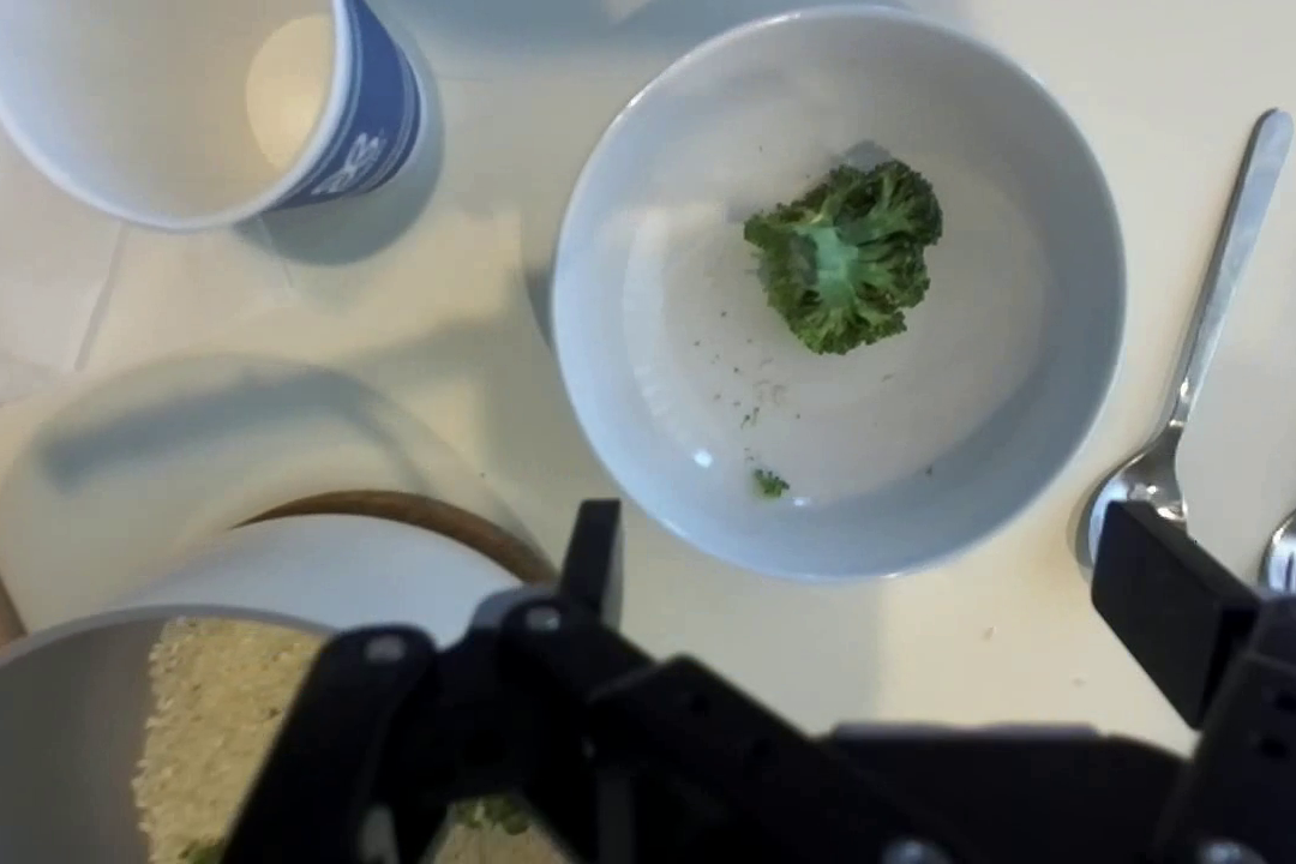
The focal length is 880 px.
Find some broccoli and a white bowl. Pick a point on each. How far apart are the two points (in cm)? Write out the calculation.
Broccoli: at (843, 241), depth ≈ 30.2 cm
White bowl: at (917, 433), depth ≈ 32.4 cm
Difference in the image plane ≈ 7.3 cm
Depth difference = 32.4 − 30.2 = 2.2 cm
Straight-line distance = √(difference in the image plane² + depth difference²) = √(7.3² + 2.2²) = 7.6 cm
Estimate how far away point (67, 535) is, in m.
0.332
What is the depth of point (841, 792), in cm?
7.6
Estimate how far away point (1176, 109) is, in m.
0.314
